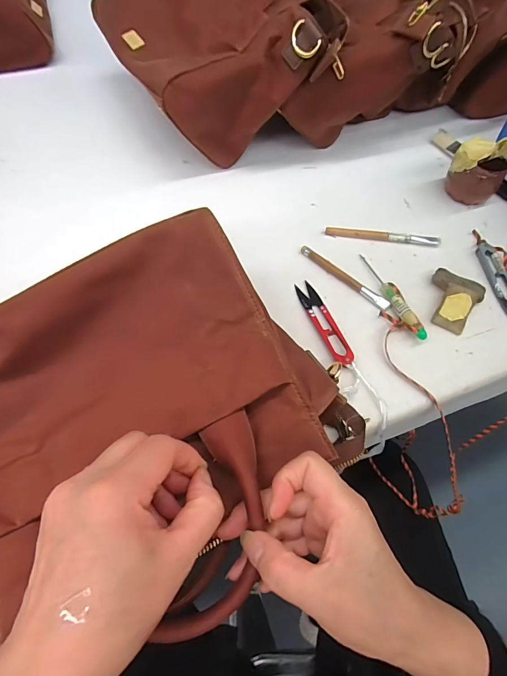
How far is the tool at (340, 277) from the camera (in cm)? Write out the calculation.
Edge pixels: (302, 246), (389, 309)
Actual span parallel to the image plane ~ 11.0 cm
Span in the image = sqrt((389 - 302)**2 + (309 - 246)**2) = 107 px
Focal length ~ 370 px
Distance from the camera = focal length * actual span / span in the image = 370 * 11.0 / 107 = 38.0 cm
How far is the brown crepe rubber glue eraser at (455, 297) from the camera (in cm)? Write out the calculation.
Edge pixels: (463, 277), (438, 326)
Actual span parallel to the image plane ~ 5.6 cm
Span in the image = sqrt((463 - 438)**2 + (326 - 277)**2) = 55 px
Distance from the camera = focal length * actual span / span in the image = 370 * 5.6 / 55 = 37.7 cm
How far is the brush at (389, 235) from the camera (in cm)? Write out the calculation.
Edge pixels: (324, 230), (440, 243)
Actual span parallel to the image plane ~ 13.2 cm
Span in the image = sqrt((440 - 324)**2 + (243 - 230)**2) = 117 px
Distance from the camera = focal length * actual span / span in the image = 370 * 13.2 / 117 = 41.7 cm
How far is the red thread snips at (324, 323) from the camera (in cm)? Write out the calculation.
Edge pixels: (297, 285), (345, 366)
Actual span parallel to the image plane ~ 9.0 cm
Span in the image = sqrt((345 - 297)**2 + (366 - 285)**2) = 94 px
Distance from the camera = focal length * actual span / span in the image = 370 * 9.0 / 94 = 35.4 cm
